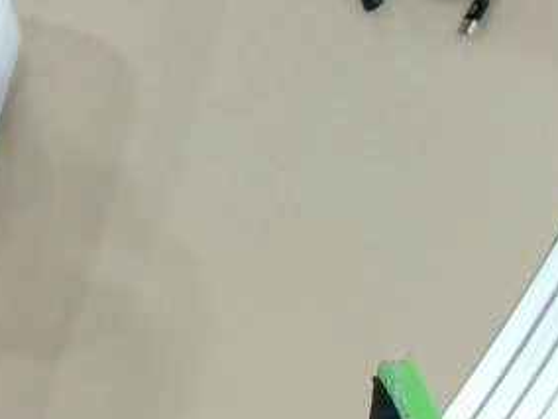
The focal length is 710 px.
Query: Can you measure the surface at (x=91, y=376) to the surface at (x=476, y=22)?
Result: 39.8 centimeters
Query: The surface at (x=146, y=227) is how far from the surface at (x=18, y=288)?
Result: 10.7 centimeters
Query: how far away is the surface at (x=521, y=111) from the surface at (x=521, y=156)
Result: 3.6 centimeters
